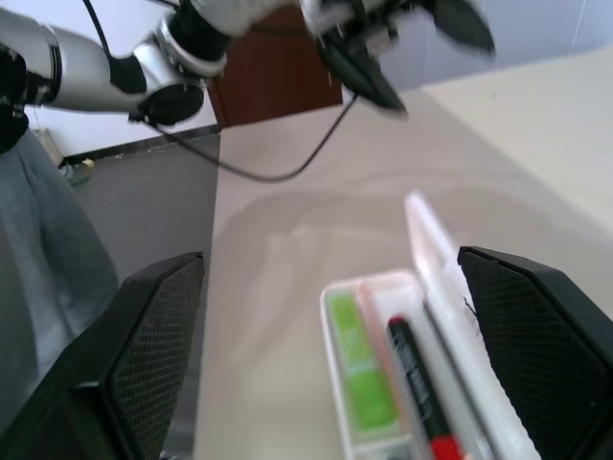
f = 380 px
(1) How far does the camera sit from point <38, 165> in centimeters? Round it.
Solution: 83 centimetres
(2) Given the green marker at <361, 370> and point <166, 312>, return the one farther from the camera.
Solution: the green marker at <361, 370>
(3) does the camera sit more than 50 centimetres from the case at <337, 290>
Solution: no
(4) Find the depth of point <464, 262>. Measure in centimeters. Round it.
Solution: 10 centimetres
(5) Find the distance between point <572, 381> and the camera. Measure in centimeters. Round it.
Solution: 6 centimetres
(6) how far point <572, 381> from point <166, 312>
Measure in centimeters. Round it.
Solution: 7 centimetres
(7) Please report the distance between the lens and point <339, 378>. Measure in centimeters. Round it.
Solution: 27 centimetres
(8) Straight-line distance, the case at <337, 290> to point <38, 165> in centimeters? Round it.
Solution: 81 centimetres
